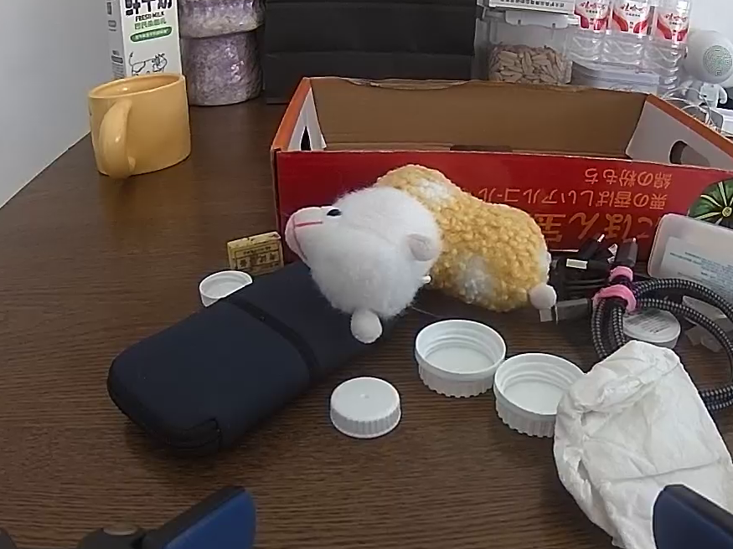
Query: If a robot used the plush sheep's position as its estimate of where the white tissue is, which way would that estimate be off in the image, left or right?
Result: Left
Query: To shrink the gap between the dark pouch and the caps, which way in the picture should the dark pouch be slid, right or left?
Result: Right
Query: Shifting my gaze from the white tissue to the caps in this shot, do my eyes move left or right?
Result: Left
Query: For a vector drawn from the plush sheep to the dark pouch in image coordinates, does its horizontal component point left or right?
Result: Left
